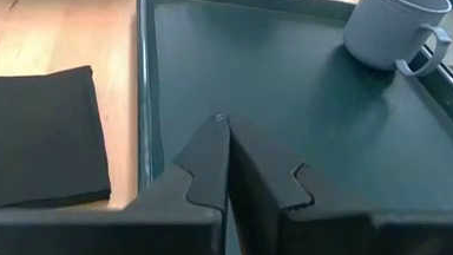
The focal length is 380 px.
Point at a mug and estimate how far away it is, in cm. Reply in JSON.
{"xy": [402, 7], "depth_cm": 39.0}
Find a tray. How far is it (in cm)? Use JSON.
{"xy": [245, 57], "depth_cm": 40.6}
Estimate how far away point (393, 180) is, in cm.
31.5
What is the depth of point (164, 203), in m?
0.060
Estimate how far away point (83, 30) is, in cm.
38.0
